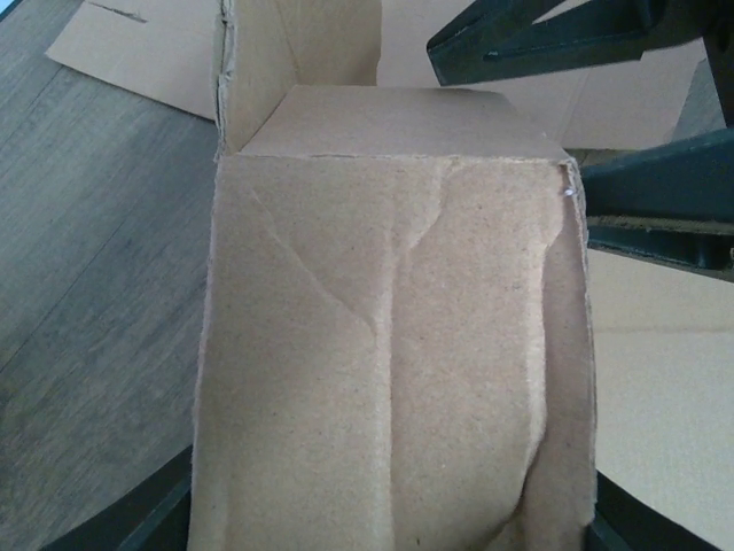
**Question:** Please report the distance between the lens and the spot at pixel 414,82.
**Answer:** Around 301 millimetres

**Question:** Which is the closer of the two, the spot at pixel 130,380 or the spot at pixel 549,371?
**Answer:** The spot at pixel 549,371

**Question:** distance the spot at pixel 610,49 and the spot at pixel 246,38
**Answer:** Around 102 millimetres

